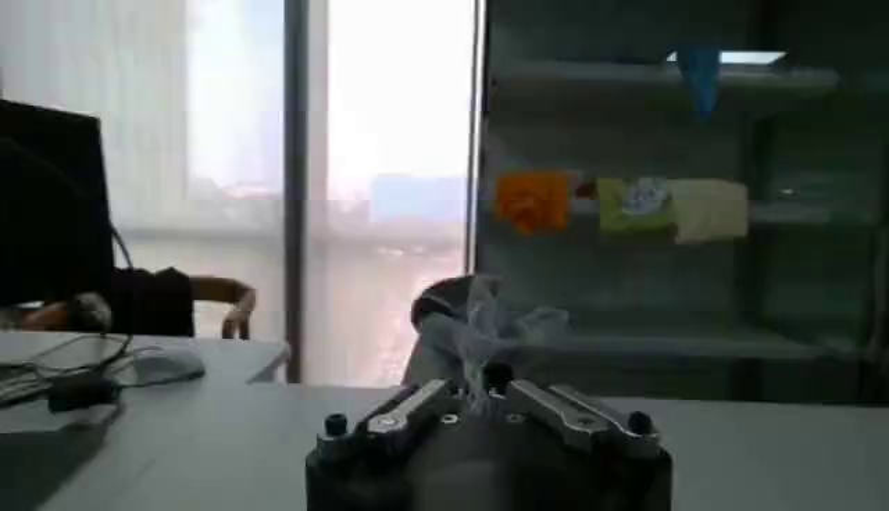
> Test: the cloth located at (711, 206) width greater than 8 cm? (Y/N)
Y
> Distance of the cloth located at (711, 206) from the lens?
115.8 cm
